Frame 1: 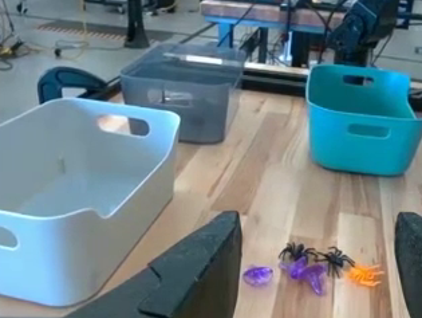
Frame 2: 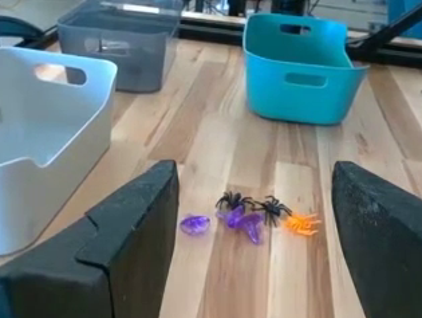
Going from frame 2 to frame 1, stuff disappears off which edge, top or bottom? bottom
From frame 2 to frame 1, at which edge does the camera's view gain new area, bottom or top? top
